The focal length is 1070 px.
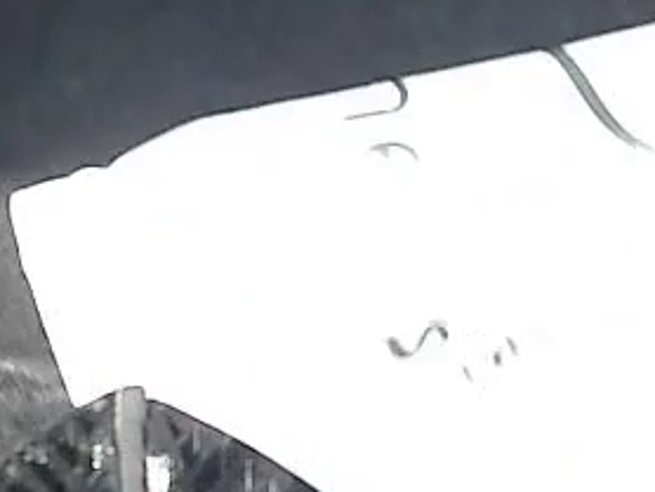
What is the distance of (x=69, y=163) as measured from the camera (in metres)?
0.183

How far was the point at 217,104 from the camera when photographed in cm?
18.4

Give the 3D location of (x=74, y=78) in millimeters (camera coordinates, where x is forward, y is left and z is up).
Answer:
(179, 43, 28)

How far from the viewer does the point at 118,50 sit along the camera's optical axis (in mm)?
179

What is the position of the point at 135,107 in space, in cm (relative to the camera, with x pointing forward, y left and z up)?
(18.2, 3.3, 2.4)

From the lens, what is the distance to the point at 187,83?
182 mm

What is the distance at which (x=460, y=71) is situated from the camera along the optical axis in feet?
0.607

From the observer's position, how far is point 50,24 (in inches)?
6.94

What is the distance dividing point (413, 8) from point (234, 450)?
0.091 meters

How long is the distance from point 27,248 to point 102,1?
0.146ft

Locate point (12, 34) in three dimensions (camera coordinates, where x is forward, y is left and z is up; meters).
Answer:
(0.176, 0.052, 0.035)

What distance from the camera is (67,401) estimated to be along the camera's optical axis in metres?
0.196

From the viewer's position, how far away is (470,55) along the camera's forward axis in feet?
0.613

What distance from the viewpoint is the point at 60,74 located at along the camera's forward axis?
17.9 centimetres
